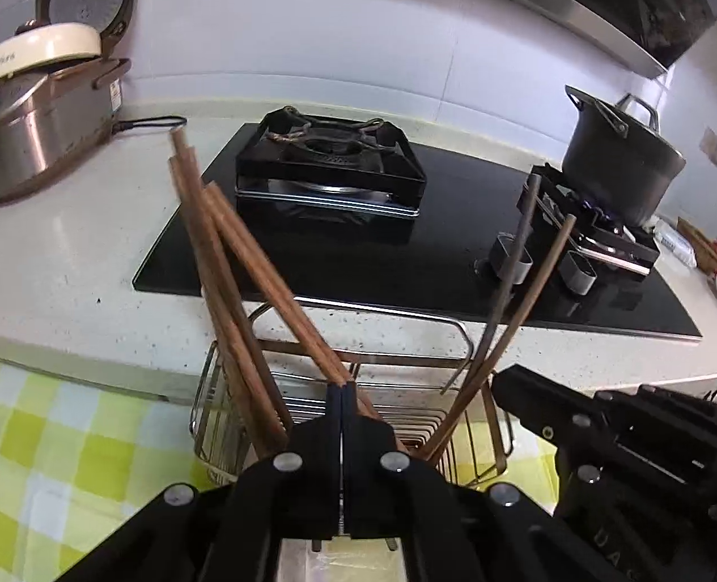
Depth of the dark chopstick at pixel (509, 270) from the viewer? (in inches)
6.9

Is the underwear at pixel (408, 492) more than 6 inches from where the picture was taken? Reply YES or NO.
No underwear in this image

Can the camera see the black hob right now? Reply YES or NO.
YES

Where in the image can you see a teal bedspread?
No teal bedspread in view

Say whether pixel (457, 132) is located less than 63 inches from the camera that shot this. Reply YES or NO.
YES

